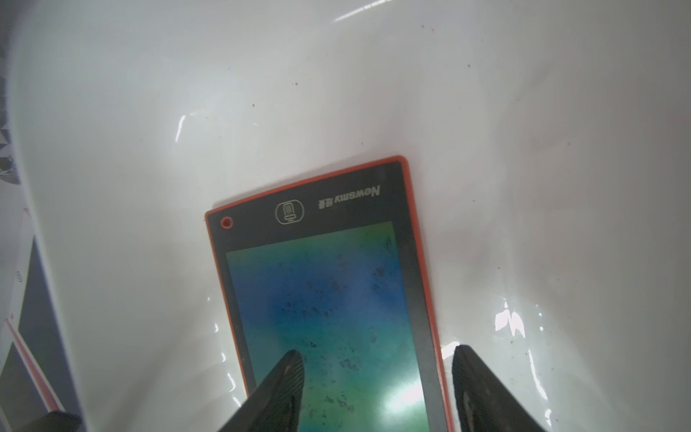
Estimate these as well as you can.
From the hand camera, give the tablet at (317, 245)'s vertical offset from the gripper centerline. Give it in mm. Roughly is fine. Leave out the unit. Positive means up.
+19
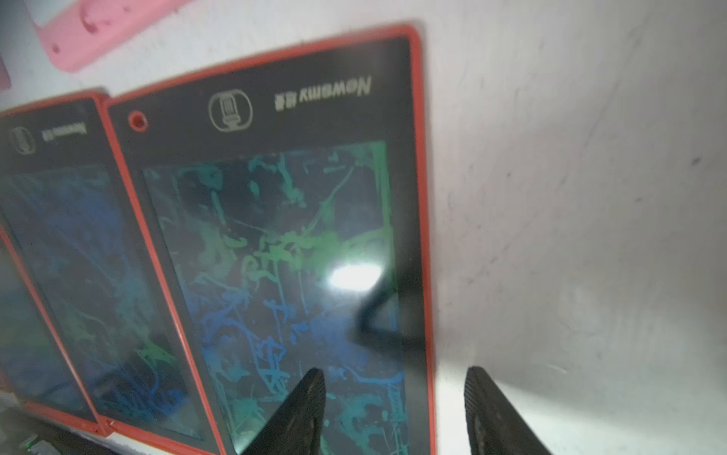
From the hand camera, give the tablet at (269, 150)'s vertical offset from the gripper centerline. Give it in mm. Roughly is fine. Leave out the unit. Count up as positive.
+71
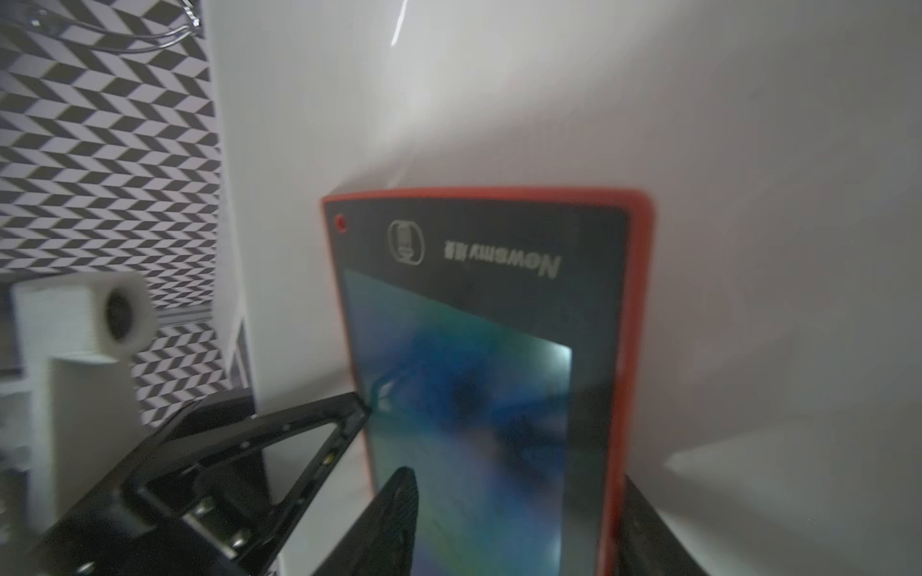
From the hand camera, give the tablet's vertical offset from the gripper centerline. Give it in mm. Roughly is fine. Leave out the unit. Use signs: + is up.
+53
